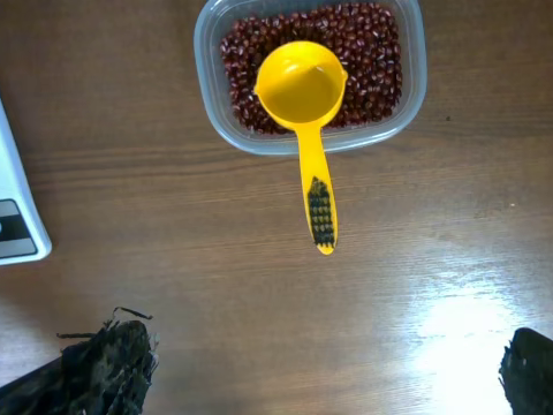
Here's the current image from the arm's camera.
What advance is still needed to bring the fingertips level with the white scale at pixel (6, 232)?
22.7 centimetres

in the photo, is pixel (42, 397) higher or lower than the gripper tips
lower

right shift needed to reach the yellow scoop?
no

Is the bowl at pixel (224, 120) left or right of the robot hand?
left

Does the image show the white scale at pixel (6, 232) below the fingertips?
no

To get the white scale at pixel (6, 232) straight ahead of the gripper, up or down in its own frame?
down

